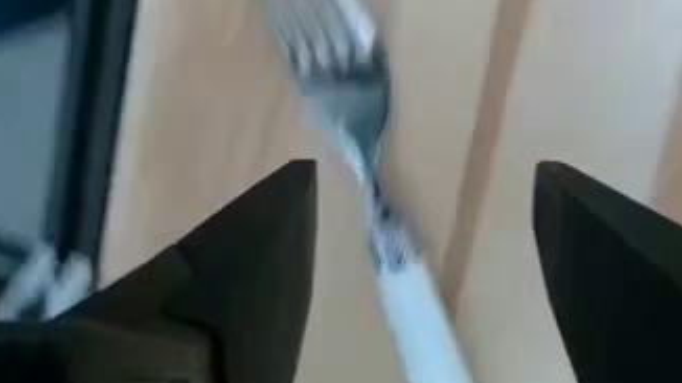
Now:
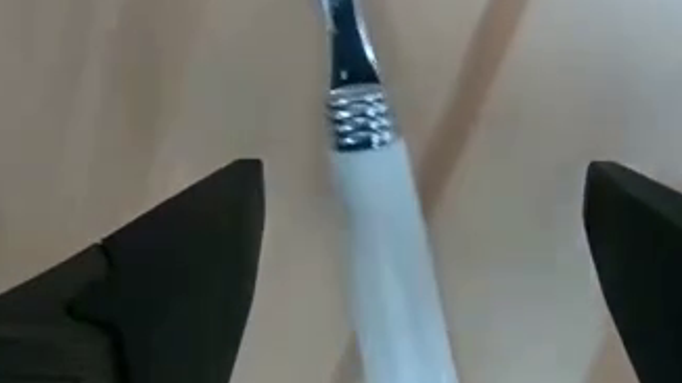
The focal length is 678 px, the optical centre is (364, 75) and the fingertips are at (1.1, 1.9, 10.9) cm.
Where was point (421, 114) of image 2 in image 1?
[434, 244]
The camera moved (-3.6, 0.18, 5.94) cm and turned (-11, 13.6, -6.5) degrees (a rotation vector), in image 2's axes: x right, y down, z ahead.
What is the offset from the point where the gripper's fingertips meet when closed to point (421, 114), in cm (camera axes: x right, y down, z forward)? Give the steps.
Match in image 1: (434, 244)
Lens distortion: small
Corrected for the turn = (434, 244) rotated by (11, -13.6, 6.5) degrees = (261, 108)
Parallax in x = 261 - 421 = -160 px
Pixels from centre = 261 - 364 = -103 px
Depth = (focal length * move right - pixels from centre * move ahead) / parallax = (678 * (-3.6) - (-103) * 5.94) / (-160) = (-2440.8 - (-611.82)) / (-160) = -1828.98 / (-160) = 11.4 cm
Right of the camera = (x - centre x) * depth / focal length = (421 - 364) * 11.4 / 678 = 1.0 cm
Down from the camera = (y - centre y) * depth / focal length = (114 - 75) * 11.4 / 678 = 0.7 cm
From the fingertips = (right, down, depth) - fingertips = (1.0, 0.7, 11.4) - (1.1, 1.9, 10.9) = (-0.1, -1.2, 0.5) cm
Between the fingers? maybe
